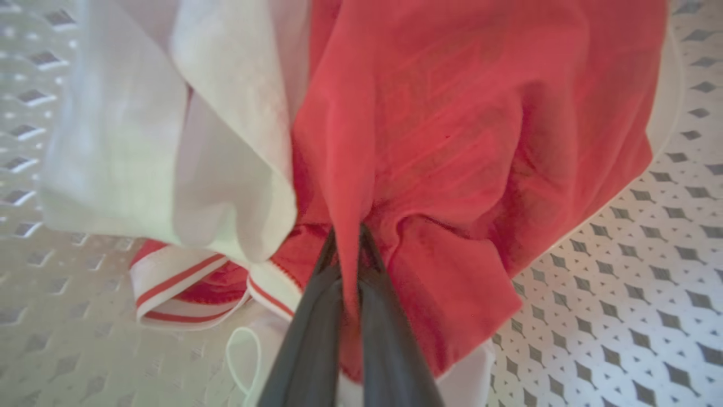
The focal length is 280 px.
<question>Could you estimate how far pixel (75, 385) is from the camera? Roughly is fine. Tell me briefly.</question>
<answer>10 centimetres.</answer>
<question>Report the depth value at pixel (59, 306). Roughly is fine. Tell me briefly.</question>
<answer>Depth: 10 centimetres.</answer>
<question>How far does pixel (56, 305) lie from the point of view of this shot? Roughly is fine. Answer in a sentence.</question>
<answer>Its depth is about 10 centimetres.</answer>
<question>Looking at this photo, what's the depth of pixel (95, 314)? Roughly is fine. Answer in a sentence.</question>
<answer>The depth is 11 centimetres.</answer>
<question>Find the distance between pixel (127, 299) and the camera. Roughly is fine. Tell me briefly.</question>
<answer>Roughly 12 centimetres.</answer>
